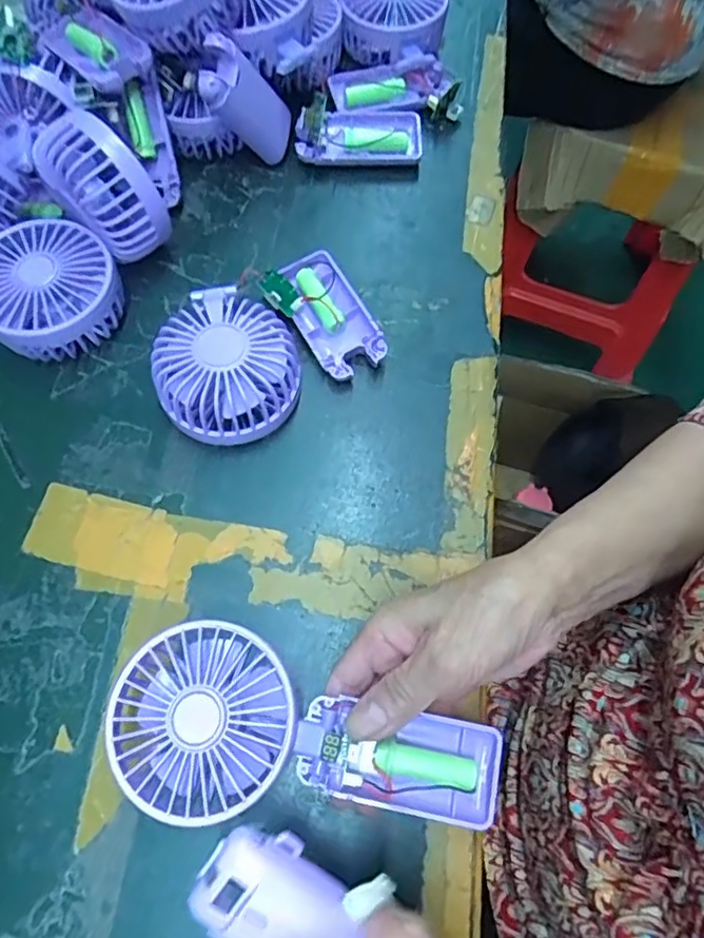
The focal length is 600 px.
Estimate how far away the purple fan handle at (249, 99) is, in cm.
40.9
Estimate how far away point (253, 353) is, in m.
0.353
